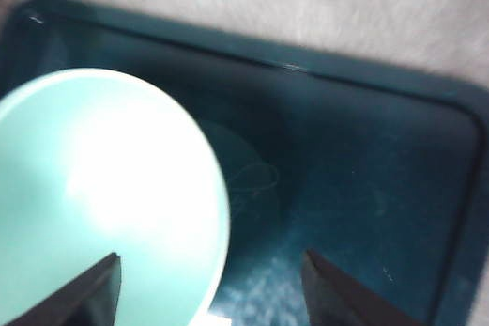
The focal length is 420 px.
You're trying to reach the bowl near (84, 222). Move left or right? Left, I think.
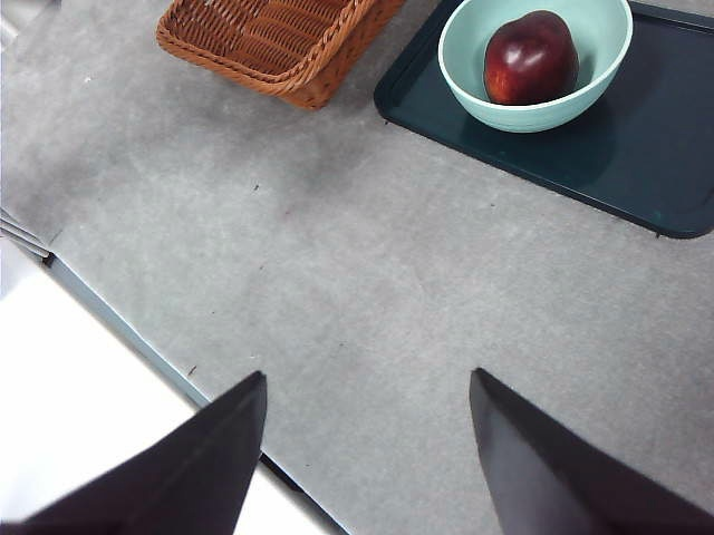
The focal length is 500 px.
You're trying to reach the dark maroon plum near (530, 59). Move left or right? Right, I think.
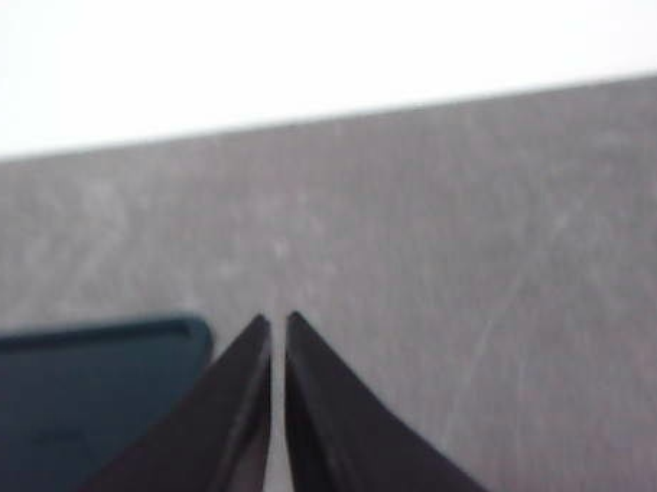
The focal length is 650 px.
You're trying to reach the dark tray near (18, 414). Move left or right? Left, I think.
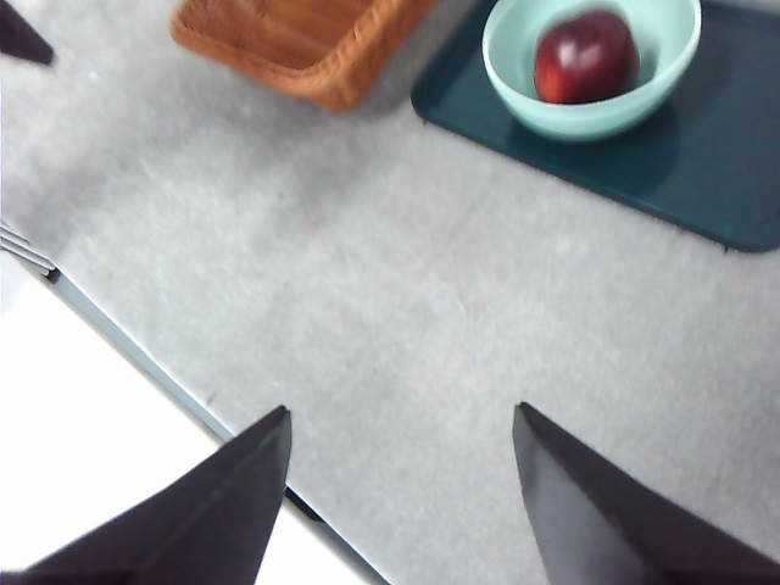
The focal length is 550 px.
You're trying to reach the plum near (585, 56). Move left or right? Right, I think.
